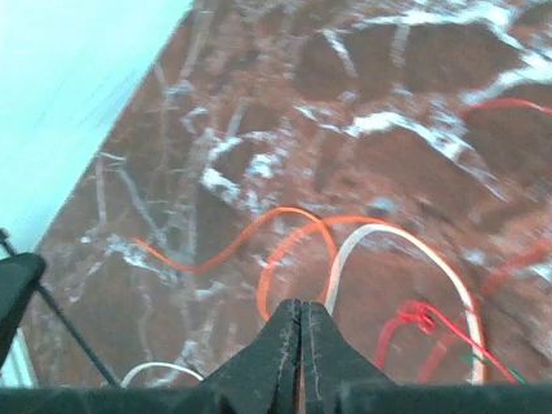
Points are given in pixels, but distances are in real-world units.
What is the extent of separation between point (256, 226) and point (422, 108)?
147 mm

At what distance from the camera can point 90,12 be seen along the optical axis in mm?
556

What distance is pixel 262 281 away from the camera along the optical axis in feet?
1.202

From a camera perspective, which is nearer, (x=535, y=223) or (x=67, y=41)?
(x=535, y=223)

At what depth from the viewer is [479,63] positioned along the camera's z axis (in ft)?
1.024

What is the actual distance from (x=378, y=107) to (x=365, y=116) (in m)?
0.011

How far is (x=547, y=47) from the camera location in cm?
28.8

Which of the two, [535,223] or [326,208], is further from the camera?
[326,208]

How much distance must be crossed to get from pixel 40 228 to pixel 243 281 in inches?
14.39

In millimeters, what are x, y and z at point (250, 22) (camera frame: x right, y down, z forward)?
(-22, -165, 472)

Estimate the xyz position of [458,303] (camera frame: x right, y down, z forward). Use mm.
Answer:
(101, 53, 271)

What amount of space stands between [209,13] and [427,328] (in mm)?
385

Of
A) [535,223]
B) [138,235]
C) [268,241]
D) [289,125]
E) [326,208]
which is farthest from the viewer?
[138,235]

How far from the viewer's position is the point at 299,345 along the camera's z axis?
4.11 inches

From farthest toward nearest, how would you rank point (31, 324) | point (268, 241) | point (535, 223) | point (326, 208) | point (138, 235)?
point (31, 324) > point (138, 235) > point (268, 241) > point (326, 208) > point (535, 223)

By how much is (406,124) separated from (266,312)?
16.0 centimetres

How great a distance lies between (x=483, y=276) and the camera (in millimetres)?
268

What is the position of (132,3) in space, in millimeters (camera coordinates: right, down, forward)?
(-154, -219, 573)

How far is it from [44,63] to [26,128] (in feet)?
0.249

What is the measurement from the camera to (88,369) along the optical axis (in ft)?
1.529

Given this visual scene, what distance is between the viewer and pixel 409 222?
0.307m

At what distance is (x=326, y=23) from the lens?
409 mm

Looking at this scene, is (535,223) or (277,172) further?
(277,172)
